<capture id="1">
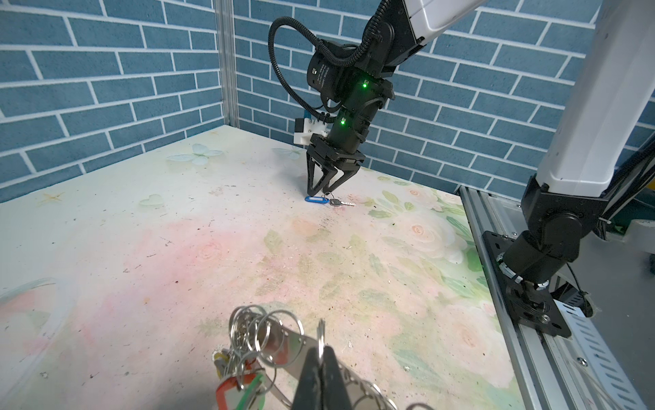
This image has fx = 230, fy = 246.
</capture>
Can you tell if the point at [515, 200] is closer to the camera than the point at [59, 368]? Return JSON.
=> {"estimate": false}
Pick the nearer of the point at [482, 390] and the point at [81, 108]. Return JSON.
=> {"estimate": "point at [482, 390]"}
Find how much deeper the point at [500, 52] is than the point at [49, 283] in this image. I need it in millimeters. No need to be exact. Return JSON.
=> {"estimate_mm": 216}
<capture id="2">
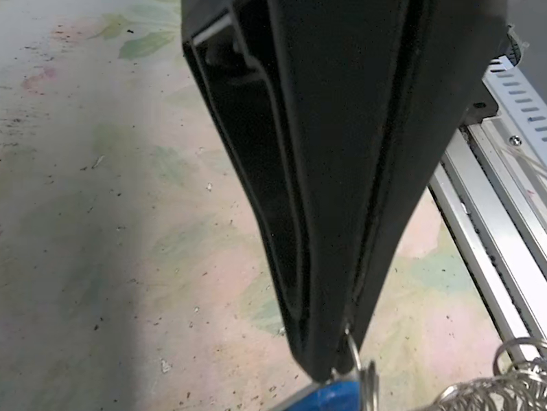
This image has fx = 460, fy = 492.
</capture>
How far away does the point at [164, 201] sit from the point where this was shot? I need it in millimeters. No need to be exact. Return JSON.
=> {"estimate_mm": 326}
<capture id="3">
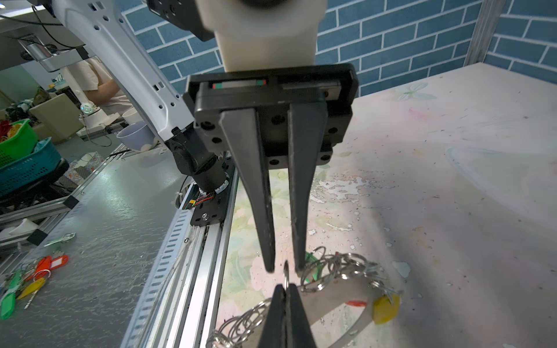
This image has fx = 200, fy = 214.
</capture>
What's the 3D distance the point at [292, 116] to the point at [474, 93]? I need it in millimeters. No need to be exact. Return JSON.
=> {"estimate_mm": 607}
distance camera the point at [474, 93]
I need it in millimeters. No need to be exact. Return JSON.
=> {"estimate_mm": 465}
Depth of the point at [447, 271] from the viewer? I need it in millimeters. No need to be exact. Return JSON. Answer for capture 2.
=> {"estimate_mm": 285}
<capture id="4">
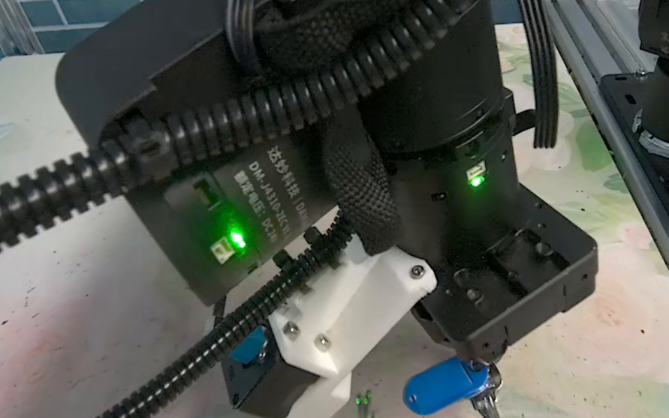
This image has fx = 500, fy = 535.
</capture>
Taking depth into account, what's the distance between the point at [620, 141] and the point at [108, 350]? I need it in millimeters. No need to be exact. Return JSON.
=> {"estimate_mm": 410}
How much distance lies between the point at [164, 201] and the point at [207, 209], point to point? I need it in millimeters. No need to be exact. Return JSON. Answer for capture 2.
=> {"estimate_mm": 29}
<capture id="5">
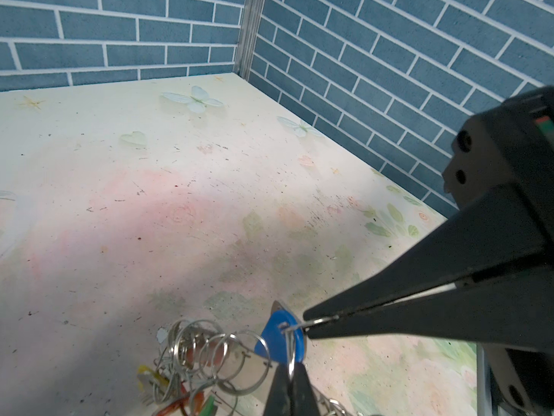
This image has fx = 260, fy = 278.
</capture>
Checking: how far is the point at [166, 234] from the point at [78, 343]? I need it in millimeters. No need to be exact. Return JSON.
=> {"estimate_mm": 123}
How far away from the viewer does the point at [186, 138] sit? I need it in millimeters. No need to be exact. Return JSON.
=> {"estimate_mm": 440}
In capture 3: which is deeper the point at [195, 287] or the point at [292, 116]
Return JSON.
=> {"estimate": "point at [195, 287]"}
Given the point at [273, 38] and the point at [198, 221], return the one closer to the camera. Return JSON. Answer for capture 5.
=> {"estimate": "point at [198, 221]"}
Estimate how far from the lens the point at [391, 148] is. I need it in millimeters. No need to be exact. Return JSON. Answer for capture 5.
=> {"estimate_mm": 620}
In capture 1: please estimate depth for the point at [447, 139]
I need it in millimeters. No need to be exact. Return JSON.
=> {"estimate_mm": 583}
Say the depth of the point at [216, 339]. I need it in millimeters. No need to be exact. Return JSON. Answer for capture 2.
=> {"estimate_mm": 270}
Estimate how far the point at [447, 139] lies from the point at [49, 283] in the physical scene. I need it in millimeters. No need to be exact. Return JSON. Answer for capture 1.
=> {"estimate_mm": 755}
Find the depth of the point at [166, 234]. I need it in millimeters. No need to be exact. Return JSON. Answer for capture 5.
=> {"estimate_mm": 301}
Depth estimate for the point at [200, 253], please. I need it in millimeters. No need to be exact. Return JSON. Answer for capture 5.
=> {"estimate_mm": 296}
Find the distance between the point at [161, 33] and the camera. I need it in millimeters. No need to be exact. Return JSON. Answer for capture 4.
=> {"estimate_mm": 111}
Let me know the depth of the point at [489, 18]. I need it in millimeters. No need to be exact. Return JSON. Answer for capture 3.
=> {"estimate_mm": 527}
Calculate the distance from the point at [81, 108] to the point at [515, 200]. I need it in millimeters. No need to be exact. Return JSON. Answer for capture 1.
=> {"estimate_mm": 963}
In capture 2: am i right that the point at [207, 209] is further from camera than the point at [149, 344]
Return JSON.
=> {"estimate": true}
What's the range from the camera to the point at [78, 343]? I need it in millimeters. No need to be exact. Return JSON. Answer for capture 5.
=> {"estimate_mm": 205}
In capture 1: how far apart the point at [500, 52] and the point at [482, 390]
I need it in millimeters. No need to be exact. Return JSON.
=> {"estimate_mm": 580}
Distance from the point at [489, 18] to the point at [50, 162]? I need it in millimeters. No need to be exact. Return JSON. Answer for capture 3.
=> {"estimate_mm": 1836}
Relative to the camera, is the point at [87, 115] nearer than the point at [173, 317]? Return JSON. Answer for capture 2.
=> {"estimate": false}
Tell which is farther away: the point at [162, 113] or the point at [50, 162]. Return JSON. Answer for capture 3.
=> {"estimate": "point at [50, 162]"}
